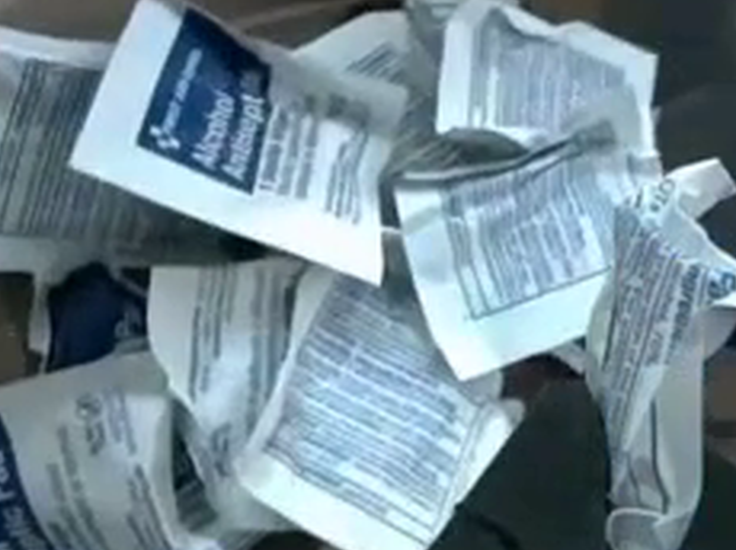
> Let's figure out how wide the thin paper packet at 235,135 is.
~45 mm.
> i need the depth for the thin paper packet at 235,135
~166 mm.
